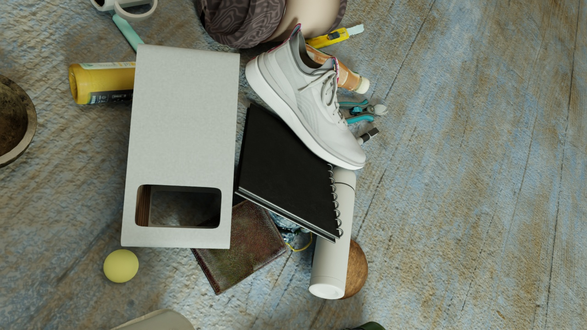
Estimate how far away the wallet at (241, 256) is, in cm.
59.4
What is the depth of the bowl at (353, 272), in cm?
69.3
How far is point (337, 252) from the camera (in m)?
0.651
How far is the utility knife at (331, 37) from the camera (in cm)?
87.9
